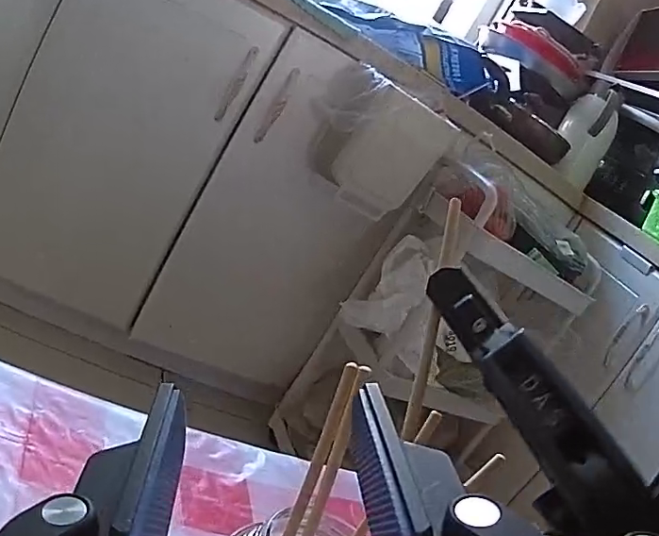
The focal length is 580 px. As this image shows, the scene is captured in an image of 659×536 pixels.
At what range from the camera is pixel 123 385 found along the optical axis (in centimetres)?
106.1

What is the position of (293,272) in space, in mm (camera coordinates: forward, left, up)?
(1089, 67, -8)

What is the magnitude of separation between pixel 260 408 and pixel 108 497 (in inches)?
47.06

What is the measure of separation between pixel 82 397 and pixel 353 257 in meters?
0.764

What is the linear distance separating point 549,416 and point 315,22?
886 millimetres

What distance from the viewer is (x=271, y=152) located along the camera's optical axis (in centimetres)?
98.4

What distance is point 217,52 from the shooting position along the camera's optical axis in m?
0.896

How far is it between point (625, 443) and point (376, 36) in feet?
2.937

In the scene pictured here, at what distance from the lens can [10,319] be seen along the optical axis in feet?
3.304

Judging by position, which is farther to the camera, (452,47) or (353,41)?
(452,47)

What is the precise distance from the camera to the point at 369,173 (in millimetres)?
924

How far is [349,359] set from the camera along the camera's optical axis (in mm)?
1121

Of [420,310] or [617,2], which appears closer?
[420,310]

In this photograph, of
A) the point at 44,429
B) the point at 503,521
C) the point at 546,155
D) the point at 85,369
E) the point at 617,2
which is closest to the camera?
the point at 503,521

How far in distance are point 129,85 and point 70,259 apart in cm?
34.1

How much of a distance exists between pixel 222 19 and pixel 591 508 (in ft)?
2.980

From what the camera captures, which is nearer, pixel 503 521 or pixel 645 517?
pixel 503 521

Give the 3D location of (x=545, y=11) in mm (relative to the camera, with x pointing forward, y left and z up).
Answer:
(1279, -552, 626)

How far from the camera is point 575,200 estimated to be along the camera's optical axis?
1.210 m

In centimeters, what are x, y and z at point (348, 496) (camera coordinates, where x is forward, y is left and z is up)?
(45.0, -1.8, -18.6)

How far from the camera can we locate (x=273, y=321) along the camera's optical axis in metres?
1.130

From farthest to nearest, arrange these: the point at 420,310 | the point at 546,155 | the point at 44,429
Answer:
the point at 546,155
the point at 420,310
the point at 44,429

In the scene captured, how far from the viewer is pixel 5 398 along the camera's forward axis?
32.4cm
